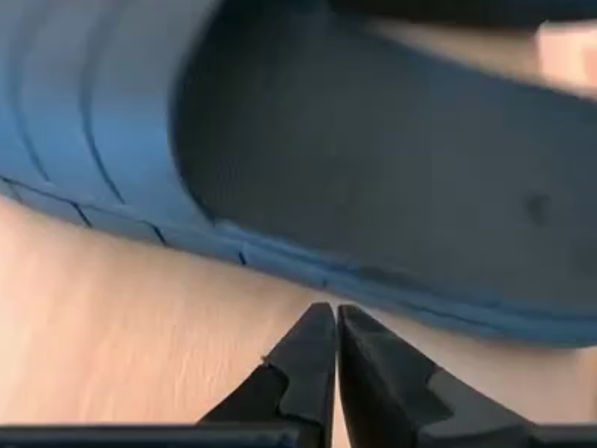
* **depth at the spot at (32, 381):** 258 mm
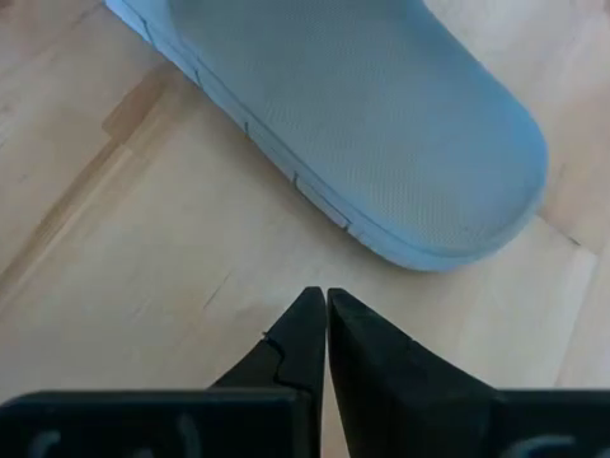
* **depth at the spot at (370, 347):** 71 mm
